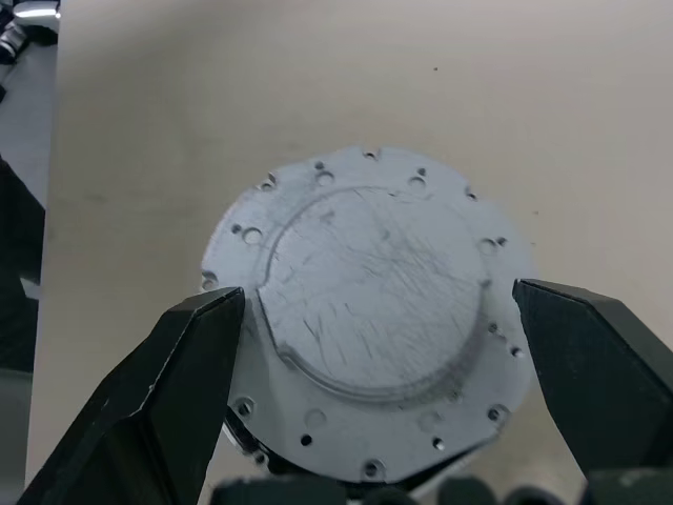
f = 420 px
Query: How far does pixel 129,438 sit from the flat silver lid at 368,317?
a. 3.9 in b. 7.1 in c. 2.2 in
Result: c. 2.2 in
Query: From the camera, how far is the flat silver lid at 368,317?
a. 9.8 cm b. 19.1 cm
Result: a. 9.8 cm
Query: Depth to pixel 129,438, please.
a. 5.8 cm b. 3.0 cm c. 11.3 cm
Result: a. 5.8 cm
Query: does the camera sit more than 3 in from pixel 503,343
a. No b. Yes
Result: b. Yes
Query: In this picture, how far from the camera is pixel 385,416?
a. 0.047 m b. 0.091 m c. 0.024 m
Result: b. 0.091 m
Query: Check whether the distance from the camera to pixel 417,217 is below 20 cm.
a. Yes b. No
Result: a. Yes
